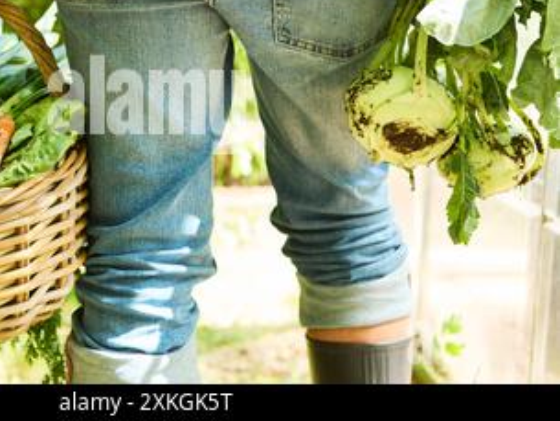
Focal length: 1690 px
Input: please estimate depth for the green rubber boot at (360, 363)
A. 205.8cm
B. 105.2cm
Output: A
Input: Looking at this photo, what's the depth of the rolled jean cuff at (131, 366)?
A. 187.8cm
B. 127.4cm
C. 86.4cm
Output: A
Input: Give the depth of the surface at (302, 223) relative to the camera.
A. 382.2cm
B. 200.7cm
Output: B
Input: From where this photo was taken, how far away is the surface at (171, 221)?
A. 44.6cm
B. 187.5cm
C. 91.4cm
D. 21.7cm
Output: B
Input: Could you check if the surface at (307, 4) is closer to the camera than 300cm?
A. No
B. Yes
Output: B
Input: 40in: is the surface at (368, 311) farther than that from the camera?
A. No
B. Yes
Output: B
